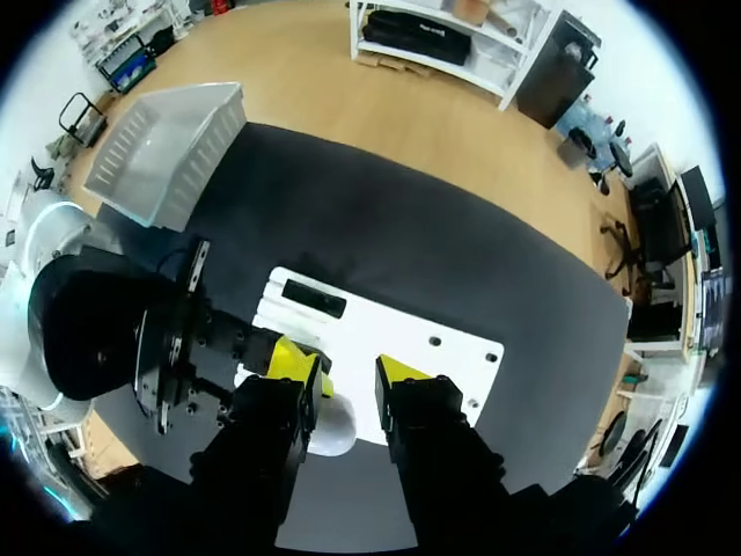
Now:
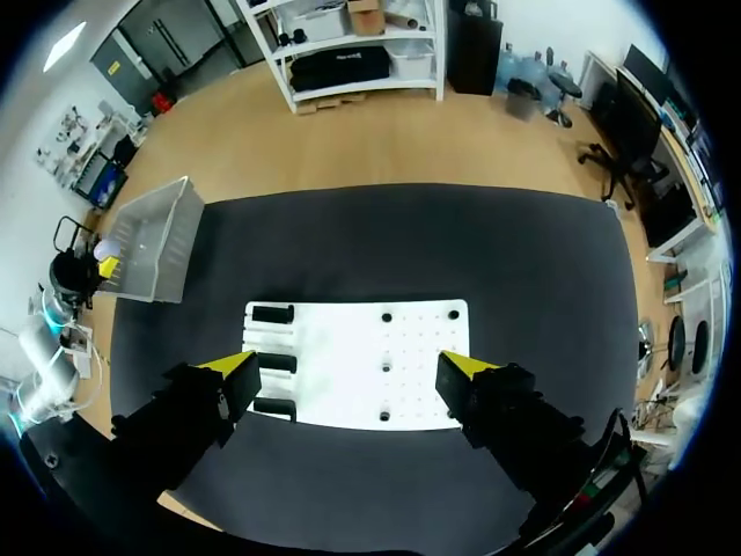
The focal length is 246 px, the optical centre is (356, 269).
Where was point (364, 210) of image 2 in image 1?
[443, 212]
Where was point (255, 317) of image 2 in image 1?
[286, 293]
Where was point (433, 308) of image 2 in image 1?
[477, 345]
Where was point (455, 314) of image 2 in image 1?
[493, 358]
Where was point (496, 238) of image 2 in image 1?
[545, 296]
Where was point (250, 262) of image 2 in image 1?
[290, 216]
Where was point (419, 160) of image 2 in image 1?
[460, 158]
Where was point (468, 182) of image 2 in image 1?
[497, 200]
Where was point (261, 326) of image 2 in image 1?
[289, 303]
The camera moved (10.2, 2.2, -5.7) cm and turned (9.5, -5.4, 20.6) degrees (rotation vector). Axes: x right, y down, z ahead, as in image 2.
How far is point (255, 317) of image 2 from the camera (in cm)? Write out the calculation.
Same point in image 1: (286, 293)
Lens distortion: too large to triangulate
Estimated depth ≈ 29.6 cm
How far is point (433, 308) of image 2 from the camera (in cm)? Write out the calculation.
Same point in image 1: (477, 345)
Lens distortion: too large to triangulate
Estimated depth ≈ 28.2 cm
